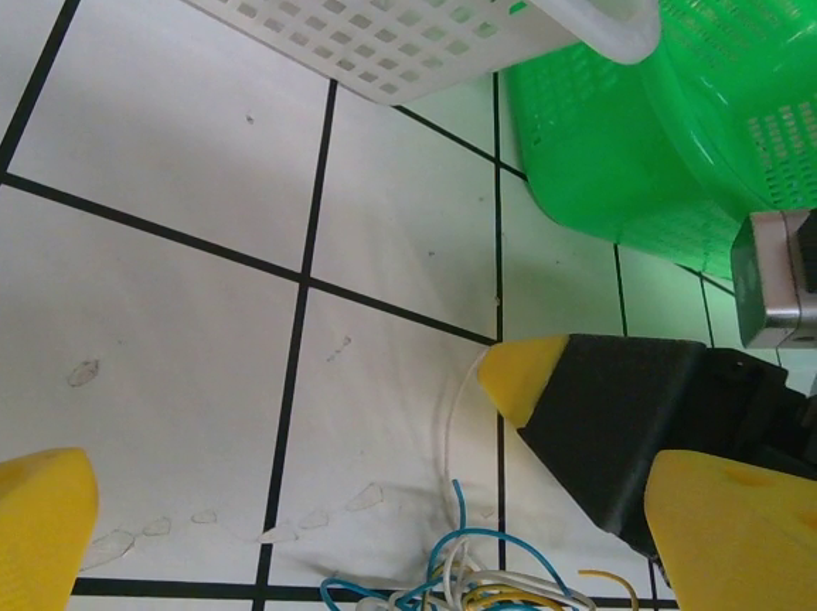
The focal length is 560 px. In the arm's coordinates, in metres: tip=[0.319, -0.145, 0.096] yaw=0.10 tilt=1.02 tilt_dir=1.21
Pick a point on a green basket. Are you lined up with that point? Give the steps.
Green basket: at (652, 157)
Going straight down, the gripper lands at: (190, 492)
Offset right in the image ≈ 0.151 m
Offset up in the image ≈ 0.130 m
Image right, in the arm's axes = (cos(yaw), sin(yaw)) = (cos(0.10), sin(0.10)) = (0.995, 0.100)
Image up, in the arm's axes = (-sin(yaw), cos(yaw)) = (-0.100, 0.995)
Move = offset right × image right + offset up × image up = 0.151 × (0.995, 0.100) + 0.130 × (-0.100, 0.995) = (0.137, 0.144) m
Target = tip + move = (0.319, -0.145) + (0.137, 0.144) = (0.456, -0.001) m
Length of the move = √(0.137² + 0.144²) = 0.199 m
Lined up (within 0.02 m)? 0.199 ≥ 0.02, so no
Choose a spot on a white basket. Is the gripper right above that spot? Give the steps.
White basket: at (400, 16)
Going straight down, the gripper lands at: (190, 492)
Offset right in the image ≈ 0.030 m
Offset up in the image ≈ 0.145 m
Image right, in the arm's axes = (cos(yaw), sin(yaw)) = (cos(0.10), sin(0.10)) = (0.995, 0.100)
Image up, in the arm's axes = (-sin(yaw), cos(yaw)) = (-0.100, 0.995)
Move = offset right × image right + offset up × image up = 0.030 × (0.995, 0.100) + 0.145 × (-0.100, 0.995) = (0.015, 0.147) m
Target = tip + move = (0.319, -0.145) + (0.015, 0.147) = (0.334, 0.002) m
Length of the move = √(0.015² + 0.147²) = 0.148 m
Lined up (within 0.02 m)? 0.148 ≥ 0.02, so no
